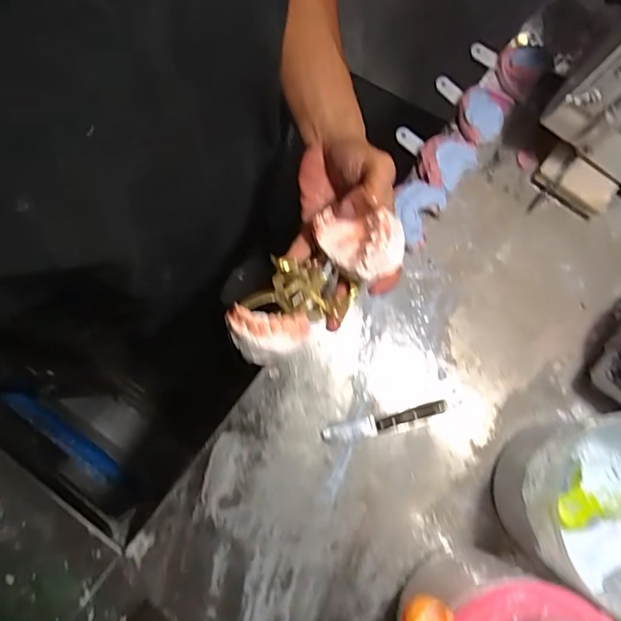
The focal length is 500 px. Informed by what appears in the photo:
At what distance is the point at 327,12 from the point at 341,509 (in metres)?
0.489

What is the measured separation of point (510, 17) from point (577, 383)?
63.13 inches

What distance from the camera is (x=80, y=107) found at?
0.236 metres

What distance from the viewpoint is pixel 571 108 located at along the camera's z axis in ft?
1.563

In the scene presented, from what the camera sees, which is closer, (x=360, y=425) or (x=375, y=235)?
(x=375, y=235)

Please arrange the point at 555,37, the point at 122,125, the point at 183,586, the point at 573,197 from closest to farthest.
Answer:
1. the point at 122,125
2. the point at 183,586
3. the point at 573,197
4. the point at 555,37

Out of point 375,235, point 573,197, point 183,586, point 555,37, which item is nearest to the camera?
point 375,235

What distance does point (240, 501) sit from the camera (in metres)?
0.534

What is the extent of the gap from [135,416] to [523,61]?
1186 mm

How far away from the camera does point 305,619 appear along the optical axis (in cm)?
50.9

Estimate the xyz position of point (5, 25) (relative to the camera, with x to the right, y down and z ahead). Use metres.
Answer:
(-0.113, -0.106, 0.185)

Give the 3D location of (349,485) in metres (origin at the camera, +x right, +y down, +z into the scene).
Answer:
(0.042, 0.190, 0.543)

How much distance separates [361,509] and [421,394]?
5.56 inches

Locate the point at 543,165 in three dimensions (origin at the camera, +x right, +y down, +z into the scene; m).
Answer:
(0.278, -0.173, 0.596)

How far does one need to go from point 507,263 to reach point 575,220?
10.2 centimetres

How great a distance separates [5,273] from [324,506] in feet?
1.290

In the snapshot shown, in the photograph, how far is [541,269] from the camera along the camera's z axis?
0.600 metres

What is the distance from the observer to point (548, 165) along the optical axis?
1.947 ft

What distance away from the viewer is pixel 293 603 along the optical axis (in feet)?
1.684

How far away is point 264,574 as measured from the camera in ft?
1.707

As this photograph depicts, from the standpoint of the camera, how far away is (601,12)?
633 mm

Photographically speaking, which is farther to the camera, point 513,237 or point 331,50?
point 513,237

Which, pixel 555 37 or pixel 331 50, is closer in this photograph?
pixel 331 50
